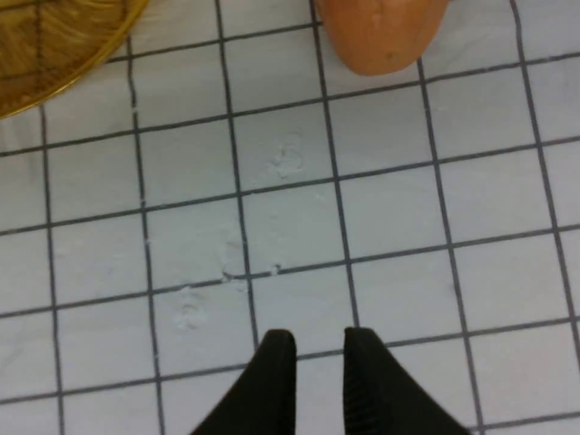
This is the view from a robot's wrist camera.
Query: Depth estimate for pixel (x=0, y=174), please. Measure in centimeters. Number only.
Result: 28.4
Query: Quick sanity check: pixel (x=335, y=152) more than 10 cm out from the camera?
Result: yep
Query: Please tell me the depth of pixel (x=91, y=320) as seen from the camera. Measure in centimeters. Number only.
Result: 26.9
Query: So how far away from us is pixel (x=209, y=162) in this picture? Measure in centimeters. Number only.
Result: 27.5
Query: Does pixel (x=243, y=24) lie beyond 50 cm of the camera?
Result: nope
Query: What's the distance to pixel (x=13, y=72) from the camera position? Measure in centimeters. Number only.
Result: 28.4
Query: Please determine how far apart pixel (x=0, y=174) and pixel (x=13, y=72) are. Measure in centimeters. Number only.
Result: 5.2
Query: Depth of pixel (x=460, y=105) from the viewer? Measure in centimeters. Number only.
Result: 26.9
